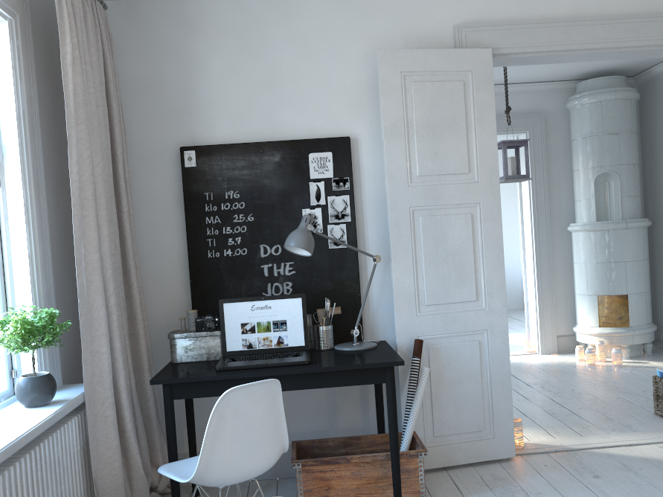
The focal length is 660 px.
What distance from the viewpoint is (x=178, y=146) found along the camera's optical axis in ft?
12.2

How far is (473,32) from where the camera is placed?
12.4 feet

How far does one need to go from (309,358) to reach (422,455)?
733mm

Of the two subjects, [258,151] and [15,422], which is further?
[258,151]

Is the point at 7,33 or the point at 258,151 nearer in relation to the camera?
the point at 7,33

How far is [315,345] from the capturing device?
3.48 metres

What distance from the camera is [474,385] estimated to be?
12.2 feet

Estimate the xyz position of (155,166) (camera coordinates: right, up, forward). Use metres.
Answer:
(-0.99, 0.46, 3.72)

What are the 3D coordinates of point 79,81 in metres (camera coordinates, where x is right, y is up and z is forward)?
(-1.10, 0.73, 2.90)

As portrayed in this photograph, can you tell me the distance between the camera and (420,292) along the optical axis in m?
3.66

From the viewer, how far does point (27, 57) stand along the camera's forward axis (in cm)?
293

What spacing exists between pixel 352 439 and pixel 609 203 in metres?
4.25

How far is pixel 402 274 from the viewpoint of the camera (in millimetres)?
3626

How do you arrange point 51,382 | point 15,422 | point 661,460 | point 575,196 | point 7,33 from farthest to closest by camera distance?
point 575,196 → point 661,460 → point 7,33 → point 51,382 → point 15,422

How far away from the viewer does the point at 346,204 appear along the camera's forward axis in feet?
12.2

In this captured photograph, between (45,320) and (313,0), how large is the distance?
2.28 meters

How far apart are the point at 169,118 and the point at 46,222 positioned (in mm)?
1030

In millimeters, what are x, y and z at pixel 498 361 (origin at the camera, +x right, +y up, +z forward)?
(949, -642, 3743)

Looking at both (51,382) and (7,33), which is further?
(7,33)

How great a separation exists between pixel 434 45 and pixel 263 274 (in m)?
1.63

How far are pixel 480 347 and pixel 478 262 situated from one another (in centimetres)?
48

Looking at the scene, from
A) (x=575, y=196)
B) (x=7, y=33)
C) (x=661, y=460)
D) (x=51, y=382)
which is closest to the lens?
(x=51, y=382)

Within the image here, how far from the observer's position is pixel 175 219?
373 cm
